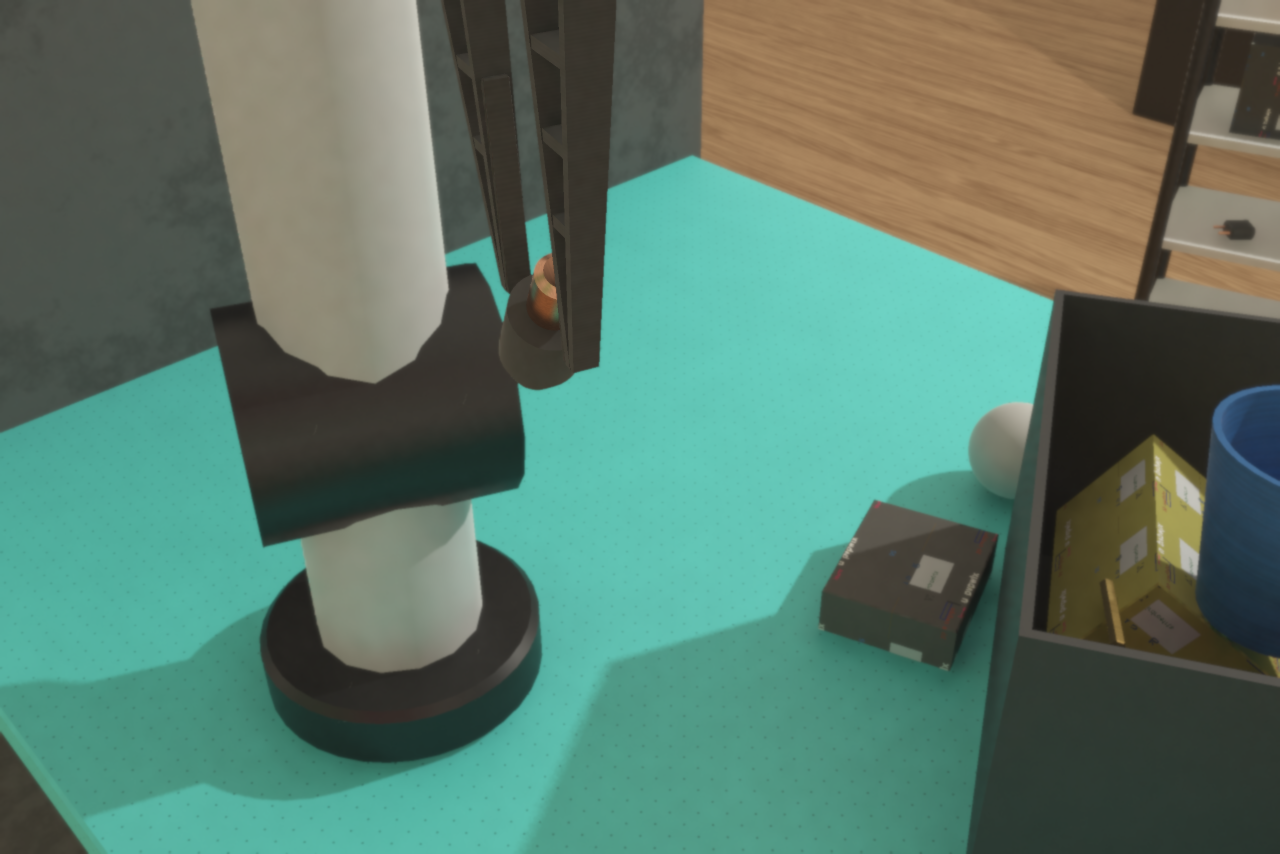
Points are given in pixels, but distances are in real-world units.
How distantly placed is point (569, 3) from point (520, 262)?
0.08m

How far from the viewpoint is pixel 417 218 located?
0.53m

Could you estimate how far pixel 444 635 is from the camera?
0.64 metres

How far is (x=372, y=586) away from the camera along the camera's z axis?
604 millimetres

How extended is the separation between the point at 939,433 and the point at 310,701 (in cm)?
43.9

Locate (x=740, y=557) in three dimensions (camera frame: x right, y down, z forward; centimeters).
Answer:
(5.8, 7.5, 75.6)

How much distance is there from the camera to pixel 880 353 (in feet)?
3.07

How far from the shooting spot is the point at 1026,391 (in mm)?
895

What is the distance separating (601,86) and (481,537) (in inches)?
23.71

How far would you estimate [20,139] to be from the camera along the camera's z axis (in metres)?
0.80

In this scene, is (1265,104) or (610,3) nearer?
(610,3)

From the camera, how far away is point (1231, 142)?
1.72 metres

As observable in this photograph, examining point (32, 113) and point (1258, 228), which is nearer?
point (32, 113)

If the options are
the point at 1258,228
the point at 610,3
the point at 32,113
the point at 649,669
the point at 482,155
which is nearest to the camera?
the point at 610,3

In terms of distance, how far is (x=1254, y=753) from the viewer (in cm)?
45.8

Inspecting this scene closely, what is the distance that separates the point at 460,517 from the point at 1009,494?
34.4 cm

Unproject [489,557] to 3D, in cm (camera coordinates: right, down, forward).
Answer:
(-8.1, 7.0, 70.4)

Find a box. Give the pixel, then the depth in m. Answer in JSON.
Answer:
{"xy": [909, 584], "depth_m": 0.693}
